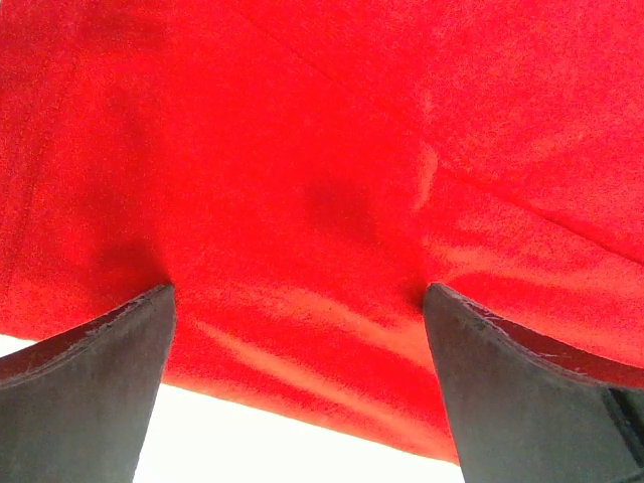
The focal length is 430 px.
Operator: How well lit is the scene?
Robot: It is brightly lit, with the white area looking washed out.
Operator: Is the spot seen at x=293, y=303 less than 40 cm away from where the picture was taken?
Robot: yes
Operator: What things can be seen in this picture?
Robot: A piece of red fabric, a white surface beneath it and two dark gripper fingers are in view.
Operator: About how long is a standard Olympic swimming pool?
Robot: 50 metres
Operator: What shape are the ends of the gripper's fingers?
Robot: They have blunt ends with rounded corners.
